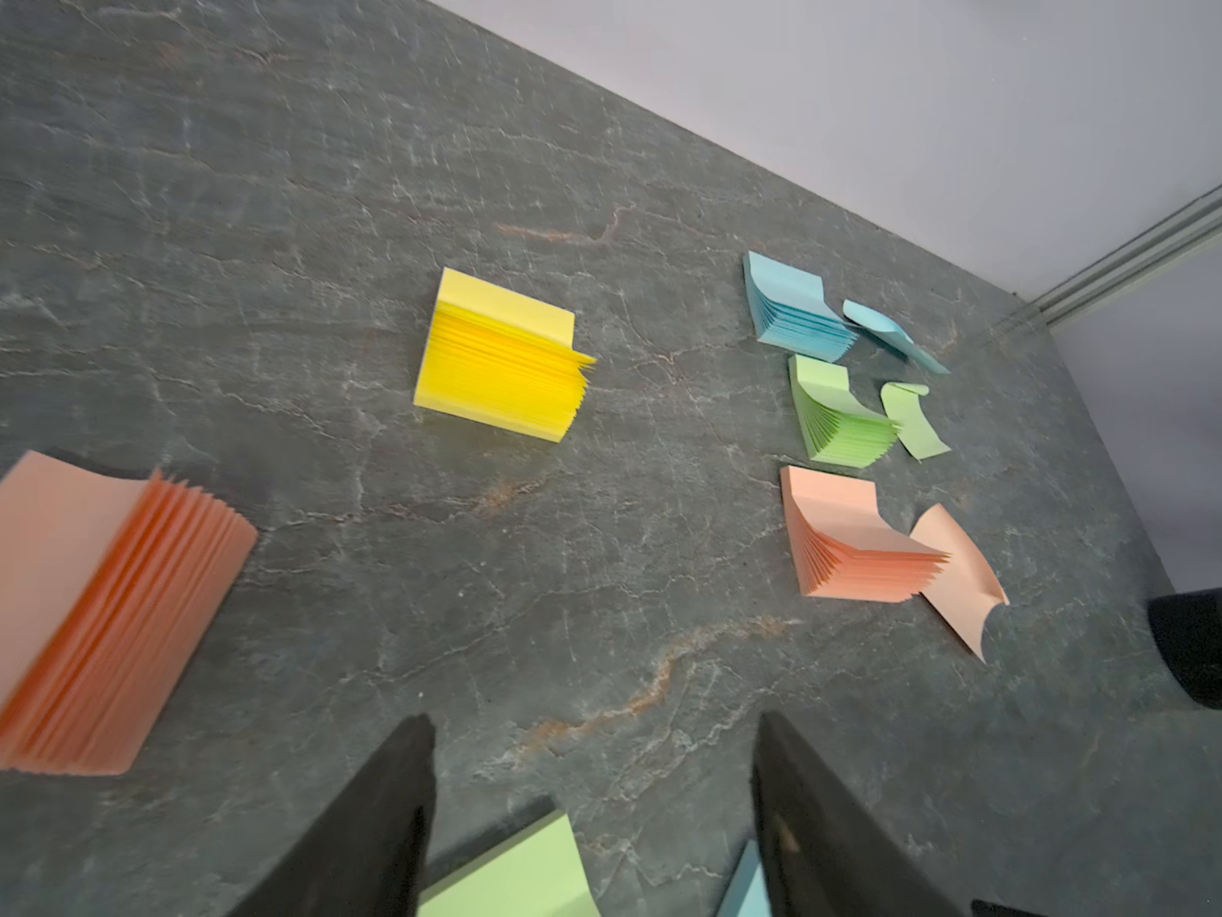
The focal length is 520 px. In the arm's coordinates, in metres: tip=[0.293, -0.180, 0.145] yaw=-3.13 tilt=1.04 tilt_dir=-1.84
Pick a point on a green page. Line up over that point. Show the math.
Green page: at (523, 880)
Where the gripper would land: (439, 752)
Gap right in the image ≈ 0.031 m
Gap up in the image ≈ -0.036 m
Image right, in the arm's axes = (cos(yaw), sin(yaw)) = (cos(-3.13), sin(-3.13)) = (-1.000, -0.012)
Image up, in the arm's axes = (-sin(yaw), cos(yaw)) = (0.012, -1.000)
Move = gap right * image right + gap up * image up = 0.031 * (-1.000, -0.012) + (-0.036) * (0.012, -1.000) = (-0.031, 0.036) m
Goal = tip + move = (0.293, -0.180) + (-0.031, 0.036) = (0.262, -0.144) m
Length of the move = sqrt((-0.031)^2 + 0.036^2) = 0.048 m
Lined up before moving (within 0.02 m)? 0.048 >= 0.02, so no
